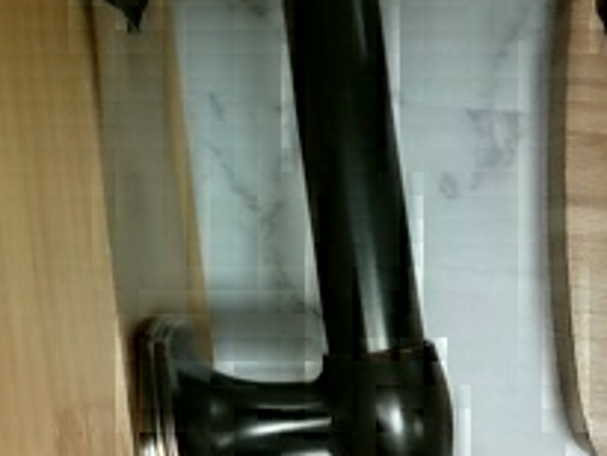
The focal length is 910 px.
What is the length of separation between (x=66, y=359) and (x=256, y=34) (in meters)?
0.16

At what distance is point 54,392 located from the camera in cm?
16.3

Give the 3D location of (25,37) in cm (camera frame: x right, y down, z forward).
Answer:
(-5.0, -3.5, 16.1)

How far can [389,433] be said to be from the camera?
199 mm

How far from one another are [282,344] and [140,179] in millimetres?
109

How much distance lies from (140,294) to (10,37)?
2.34 inches

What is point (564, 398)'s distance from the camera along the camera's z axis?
29.3 centimetres

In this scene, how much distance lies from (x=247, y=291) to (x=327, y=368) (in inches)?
3.68

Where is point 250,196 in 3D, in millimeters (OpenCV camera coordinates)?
(-17, -10, 296)

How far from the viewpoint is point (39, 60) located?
0.528 feet

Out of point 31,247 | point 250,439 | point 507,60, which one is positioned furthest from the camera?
point 507,60

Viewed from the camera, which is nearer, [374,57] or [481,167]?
[374,57]

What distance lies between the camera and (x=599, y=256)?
27.5 centimetres

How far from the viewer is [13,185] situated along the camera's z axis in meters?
0.16

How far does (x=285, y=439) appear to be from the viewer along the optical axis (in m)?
0.20

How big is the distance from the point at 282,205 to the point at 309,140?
89 mm

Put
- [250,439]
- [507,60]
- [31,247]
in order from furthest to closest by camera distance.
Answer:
[507,60], [250,439], [31,247]

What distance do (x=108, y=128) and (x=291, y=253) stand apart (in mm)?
133

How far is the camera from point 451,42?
0.29 meters

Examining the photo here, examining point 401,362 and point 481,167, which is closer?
point 401,362

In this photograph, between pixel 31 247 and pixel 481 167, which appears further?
pixel 481 167

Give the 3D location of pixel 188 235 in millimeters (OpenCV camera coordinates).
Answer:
(-35, 2, 272)

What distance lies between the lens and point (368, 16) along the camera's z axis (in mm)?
207
